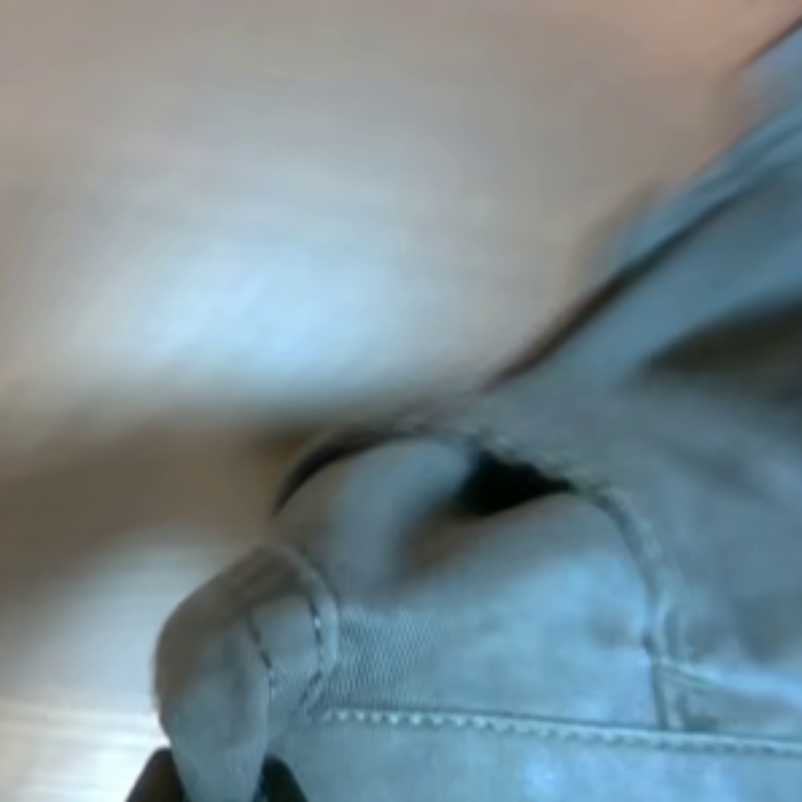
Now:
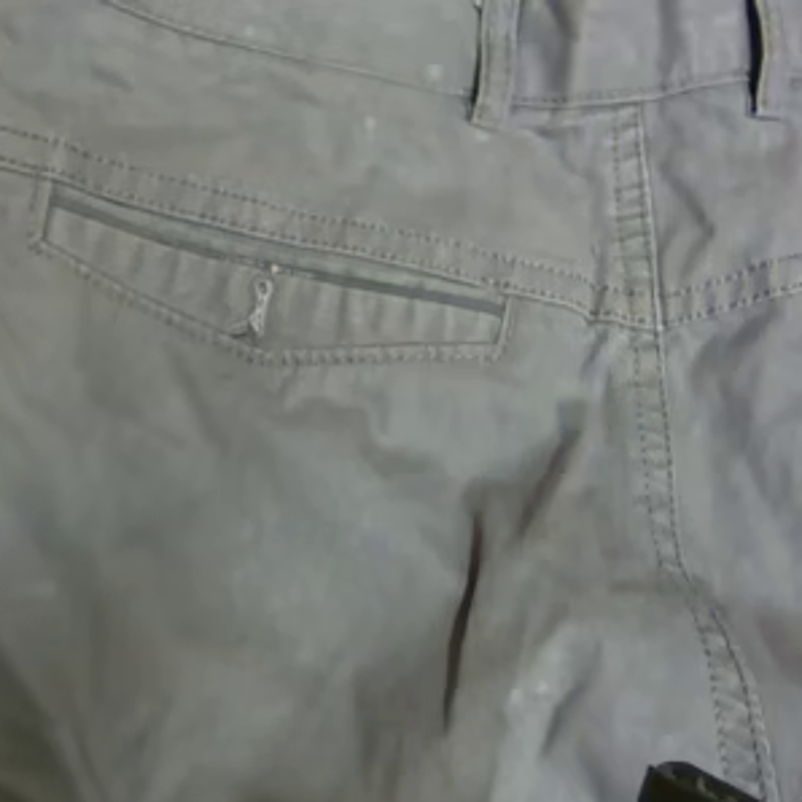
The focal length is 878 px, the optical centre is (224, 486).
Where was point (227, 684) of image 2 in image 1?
[199, 540]
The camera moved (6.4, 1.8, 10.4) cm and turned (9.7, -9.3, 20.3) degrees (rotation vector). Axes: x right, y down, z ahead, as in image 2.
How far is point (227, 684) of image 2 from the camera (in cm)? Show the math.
In image 1: (199, 540)
Lens distortion: small
With the camera's turn undone = (199, 540) rotated by (-9.7, 9.3, -20.3) degrees = (389, 671)
Disparity in x = 389 − 227 = 162 px
Pixels from centre = 389 − 224 = 165 px
Depth = (focal length × move right − pixels from centre × move ahead) / disparity = (878 × 6.4 − 165 × 10.4) / 162 = (5619.2 − 1716) / 162 = 3903.2 / 162 = 24.1 cm
